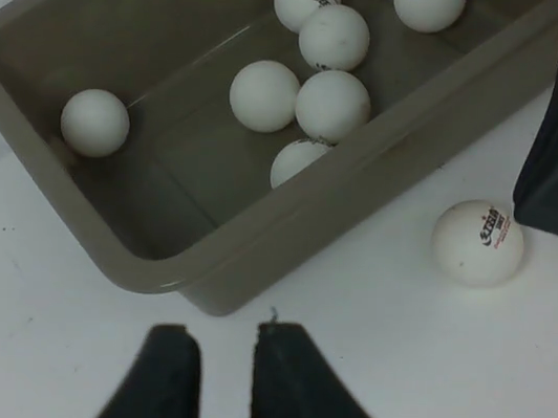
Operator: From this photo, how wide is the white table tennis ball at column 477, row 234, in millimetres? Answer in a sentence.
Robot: The width across the white table tennis ball at column 477, row 234 works out to 39 millimetres.
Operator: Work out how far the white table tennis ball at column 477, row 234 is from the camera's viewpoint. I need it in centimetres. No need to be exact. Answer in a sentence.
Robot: From where the picture was taken, the white table tennis ball at column 477, row 234 is about 42 centimetres away.
